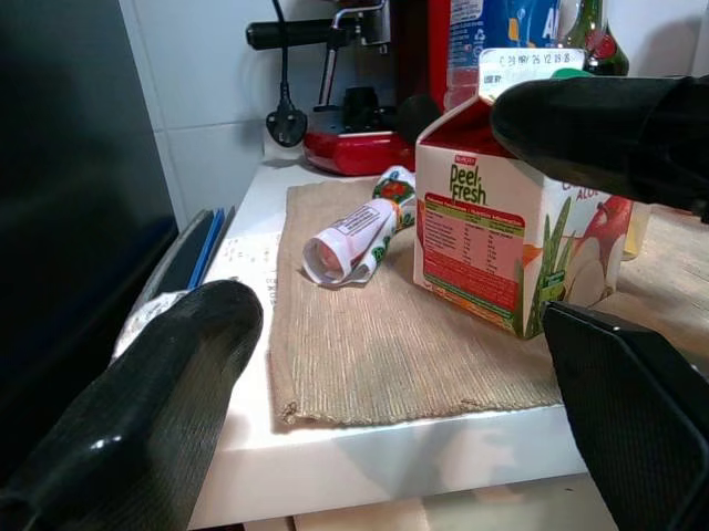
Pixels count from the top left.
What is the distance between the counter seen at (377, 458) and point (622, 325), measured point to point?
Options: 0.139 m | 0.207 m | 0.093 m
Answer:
0.093 m
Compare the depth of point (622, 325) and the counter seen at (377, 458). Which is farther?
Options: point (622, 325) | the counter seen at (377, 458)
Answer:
the counter seen at (377, 458)
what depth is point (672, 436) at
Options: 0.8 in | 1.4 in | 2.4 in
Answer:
2.4 in
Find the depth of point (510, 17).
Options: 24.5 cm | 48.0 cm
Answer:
24.5 cm
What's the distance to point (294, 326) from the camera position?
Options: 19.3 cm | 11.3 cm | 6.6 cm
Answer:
19.3 cm
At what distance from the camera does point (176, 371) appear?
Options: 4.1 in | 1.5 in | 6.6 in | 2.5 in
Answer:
2.5 in
